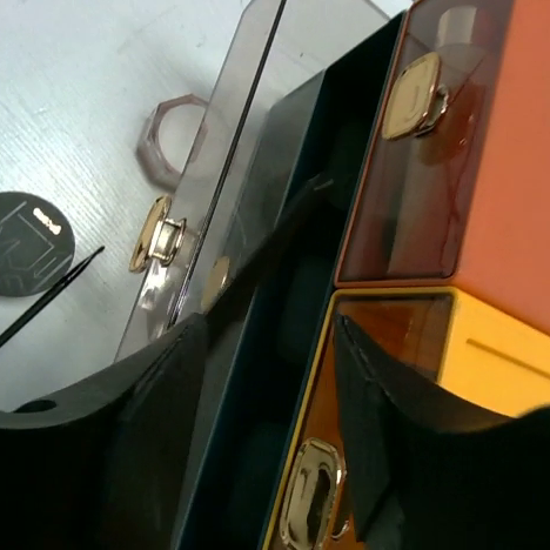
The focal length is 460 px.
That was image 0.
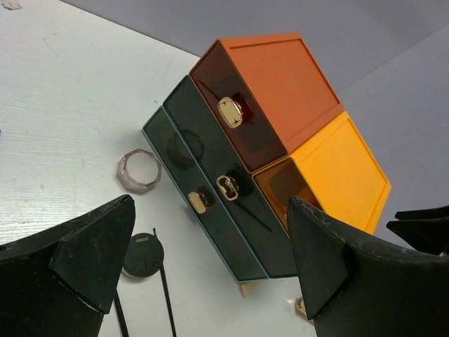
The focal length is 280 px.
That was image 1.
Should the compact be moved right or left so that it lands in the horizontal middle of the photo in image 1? Right.
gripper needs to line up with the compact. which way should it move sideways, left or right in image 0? Left.
